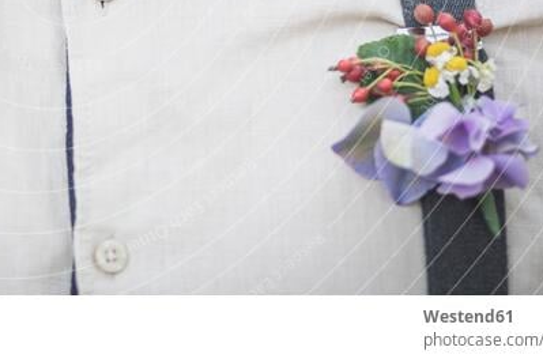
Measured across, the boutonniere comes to three inches.
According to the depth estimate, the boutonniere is twenty-six inches from the camera.
